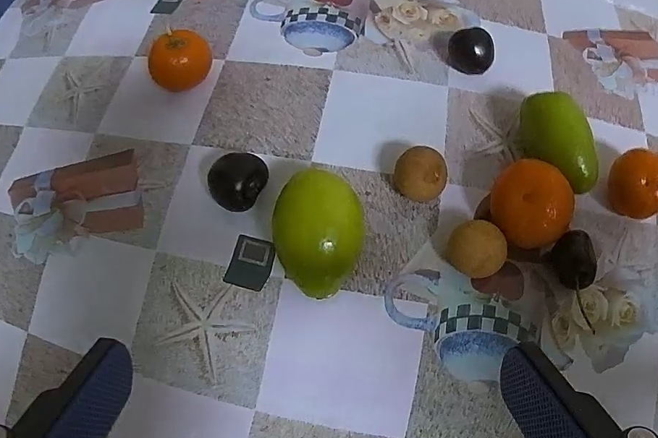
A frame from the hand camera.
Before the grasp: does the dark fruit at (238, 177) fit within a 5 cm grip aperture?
yes
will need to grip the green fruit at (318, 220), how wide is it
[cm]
3.8 cm
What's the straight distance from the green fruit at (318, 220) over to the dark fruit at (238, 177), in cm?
4.8 cm
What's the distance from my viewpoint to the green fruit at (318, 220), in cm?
17.6 cm
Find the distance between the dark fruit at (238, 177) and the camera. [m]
0.200 m
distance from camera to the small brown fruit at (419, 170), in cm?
19.5 cm
